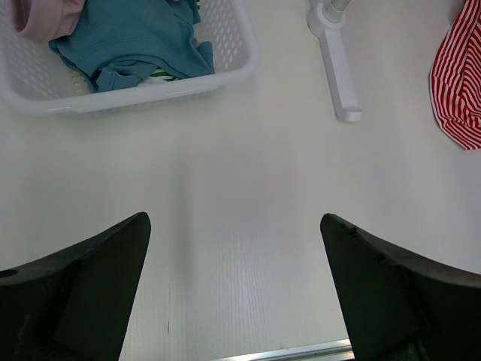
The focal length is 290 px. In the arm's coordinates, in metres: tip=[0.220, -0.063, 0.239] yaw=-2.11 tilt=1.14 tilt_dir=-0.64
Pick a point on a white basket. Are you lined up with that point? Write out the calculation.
White basket: at (37, 84)
Spot straight below the gripper: (198, 244)
Gap right in the picture ~ -0.185 m
Gap up in the picture ~ 0.160 m
Picture right, in the arm's axes = (cos(yaw), sin(yaw)) = (cos(-2.11), sin(-2.11)) = (-0.513, -0.858)
Picture up, in the arm's axes = (-sin(yaw), cos(yaw)) = (0.858, -0.513)
Move = gap right * picture right + gap up * picture up = -0.185 * (-0.513, -0.858) + 0.160 * (0.858, -0.513) = (0.232, 0.077) m
Target = tip + move = (0.220, -0.063) + (0.232, 0.077) = (0.452, 0.014) m
Length of the move = sqrt(0.232**2 + 0.077**2) = 0.244 m
Lined up (within 0.02 m)? 0.244 >= 0.02, so no
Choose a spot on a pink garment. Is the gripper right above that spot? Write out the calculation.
Pink garment: at (40, 20)
Spot straight below the gripper: (198, 244)
Gap right in the picture ~ -0.173 m
Gap up in the picture ~ 0.206 m
Picture right, in the arm's axes = (cos(yaw), sin(yaw)) = (cos(-2.11), sin(-2.11)) = (-0.513, -0.858)
Picture up, in the arm's axes = (-sin(yaw), cos(yaw)) = (0.858, -0.513)
Move = gap right * picture right + gap up * picture up = -0.173 * (-0.513, -0.858) + 0.206 * (0.858, -0.513) = (0.265, 0.043) m
Target = tip + move = (0.220, -0.063) + (0.265, 0.043) = (0.485, -0.020) m
Length of the move = sqrt(0.265**2 + 0.043**2) = 0.268 m
Lined up (within 0.02 m)? 0.268 >= 0.02, so no
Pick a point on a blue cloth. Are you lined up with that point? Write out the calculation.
Blue cloth: at (122, 39)
Spot straight below the gripper: (198, 244)
Gap right in the picture ~ -0.101 m
Gap up in the picture ~ 0.211 m
Picture right, in the arm's axes = (cos(yaw), sin(yaw)) = (cos(-2.11), sin(-2.11)) = (-0.513, -0.858)
Picture up, in the arm's axes = (-sin(yaw), cos(yaw)) = (0.858, -0.513)
Move = gap right * picture right + gap up * picture up = -0.101 * (-0.513, -0.858) + 0.211 * (0.858, -0.513) = (0.233, -0.022) m
Target = tip + move = (0.220, -0.063) + (0.233, -0.022) = (0.453, -0.085) m
Length of the move = sqrt(0.233**2 + (-0.022)**2) = 0.234 m
Lined up (within 0.02 m)? 0.234 >= 0.02, so no
